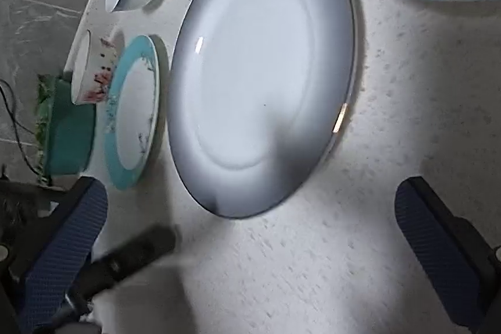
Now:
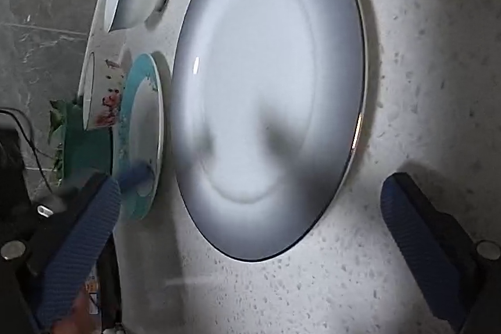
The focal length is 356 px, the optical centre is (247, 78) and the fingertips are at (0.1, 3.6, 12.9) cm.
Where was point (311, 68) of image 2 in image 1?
[307, 56]
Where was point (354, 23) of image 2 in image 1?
[347, 21]
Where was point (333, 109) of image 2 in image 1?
[324, 91]
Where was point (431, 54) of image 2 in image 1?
[405, 52]
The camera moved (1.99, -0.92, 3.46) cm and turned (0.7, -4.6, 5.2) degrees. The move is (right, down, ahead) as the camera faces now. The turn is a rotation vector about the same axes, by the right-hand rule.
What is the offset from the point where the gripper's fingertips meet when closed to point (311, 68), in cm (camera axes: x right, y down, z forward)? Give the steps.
In image 1: (307, 56)
Lens distortion: small
Without the rotation = (307, 56) rotated by (-0.7, 4.6, -5.2) degrees = (335, 53)
Disparity in x = 335 − 311 = 24 px
Pixels from centre = 335 − 247 = 88 px
Depth = (focal length × move right − pixels from centre × move ahead) ÷ disparity = (356 × 1.99 − 88 × 3.46) ÷ 24 = (708.44 − 304.48) ÷ 24 = 403.96 ÷ 24 = 16.8 cm
Right of the camera = (x − centre x) × depth ÷ focal length = (311 − 247) × 16.8 ÷ 356 = 3.0 cm
Down from the camera = (y − centre y) × depth ÷ focal length = (68 − 78) × 16.8 ÷ 356 = -0.5 cm
Offset = (right, down, depth) − fingertips = (3.0, -0.5, 16.8) − (0.1, 3.6, 12.9) = (2.9, -4.1, 3.9) cm
Between the fingers? no
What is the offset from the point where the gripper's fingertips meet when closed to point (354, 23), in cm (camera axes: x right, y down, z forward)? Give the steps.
In image 1: (347, 21)
Lens distortion: small
Without the rotation = (347, 21) rotated by (-0.7, 4.6, -5.2) degrees = (373, 14)
Disparity in x = 373 − 354 = 19 px
Pixels from centre = 373 − 247 = 126 px
Depth = (focal length × move right − pixels from centre × move ahead) ÷ disparity = (356 × 1.99 − 126 × 3.46) ÷ 19 = (708.44 − 435.96) ÷ 19 = 272.48 ÷ 19 = 14.3 cm
Right of the camera = (x − centre x) × depth ÷ focal length = (354 − 247) × 14.3 ÷ 356 = 4.3 cm
Down from the camera = (y − centre y) × depth ÷ focal length = (23 − 78) × 14.3 ÷ 356 = -2.2 cm
Offset = (right, down, depth) − fingertips = (4.3, -2.2, 14.3) − (0.1, 3.6, 12.9) = (4.2, -5.8, 1.4) cm
Between the fingers? no
